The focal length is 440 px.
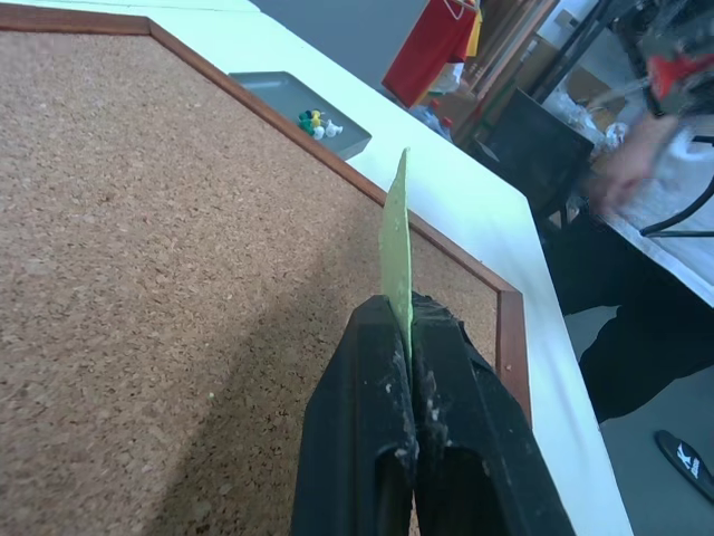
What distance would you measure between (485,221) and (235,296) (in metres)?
0.30

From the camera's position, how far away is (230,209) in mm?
176

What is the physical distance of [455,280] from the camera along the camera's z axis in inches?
9.61

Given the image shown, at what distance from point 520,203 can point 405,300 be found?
53.4 centimetres

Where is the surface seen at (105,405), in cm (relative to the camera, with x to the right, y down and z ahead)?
(-5.8, 3.1, 9.8)

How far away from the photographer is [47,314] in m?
0.10

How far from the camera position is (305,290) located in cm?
16.5

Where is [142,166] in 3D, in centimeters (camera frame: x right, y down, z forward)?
(-8.3, -3.9, 16.5)

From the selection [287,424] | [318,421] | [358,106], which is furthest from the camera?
[358,106]

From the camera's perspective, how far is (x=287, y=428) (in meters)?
0.12

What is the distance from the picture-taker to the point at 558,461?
199mm

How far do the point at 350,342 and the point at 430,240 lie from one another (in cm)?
19.4

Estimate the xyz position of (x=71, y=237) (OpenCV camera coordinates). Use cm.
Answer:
(-8.3, -0.9, 12.5)

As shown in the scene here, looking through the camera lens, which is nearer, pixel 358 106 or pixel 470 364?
pixel 470 364

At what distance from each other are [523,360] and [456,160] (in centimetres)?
34.9

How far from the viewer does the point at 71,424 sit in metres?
0.09

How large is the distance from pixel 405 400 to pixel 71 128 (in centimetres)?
16.5

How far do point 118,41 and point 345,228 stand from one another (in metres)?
0.16

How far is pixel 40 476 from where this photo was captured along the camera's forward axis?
8.3cm

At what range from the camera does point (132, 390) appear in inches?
4.07

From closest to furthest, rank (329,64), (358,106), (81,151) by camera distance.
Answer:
(81,151)
(358,106)
(329,64)

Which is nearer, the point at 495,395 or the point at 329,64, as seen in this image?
the point at 495,395

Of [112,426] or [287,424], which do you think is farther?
[287,424]
